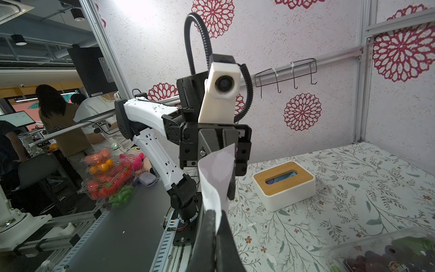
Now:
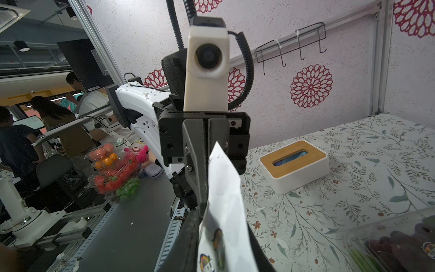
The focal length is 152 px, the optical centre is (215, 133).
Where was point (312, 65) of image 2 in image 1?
[304, 93]
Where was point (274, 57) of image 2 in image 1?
[271, 83]
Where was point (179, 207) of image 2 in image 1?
[172, 218]
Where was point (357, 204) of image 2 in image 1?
[339, 225]
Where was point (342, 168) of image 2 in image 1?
[327, 190]
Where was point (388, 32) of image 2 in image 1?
[369, 73]
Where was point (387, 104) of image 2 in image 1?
[367, 134]
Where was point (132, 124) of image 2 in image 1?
[135, 136]
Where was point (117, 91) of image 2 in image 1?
[125, 104]
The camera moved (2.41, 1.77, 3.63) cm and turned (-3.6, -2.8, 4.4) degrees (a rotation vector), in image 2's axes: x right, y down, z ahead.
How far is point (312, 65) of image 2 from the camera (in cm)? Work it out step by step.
Match in image 1: (304, 93)
Lens distortion: small, but non-square pixels can throw off triangulation
Depth ≈ 62.5 cm
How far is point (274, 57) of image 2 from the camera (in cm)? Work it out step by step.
Match in image 1: (271, 83)
Lens distortion: small, but non-square pixels can throw off triangulation
Depth ≈ 60.3 cm
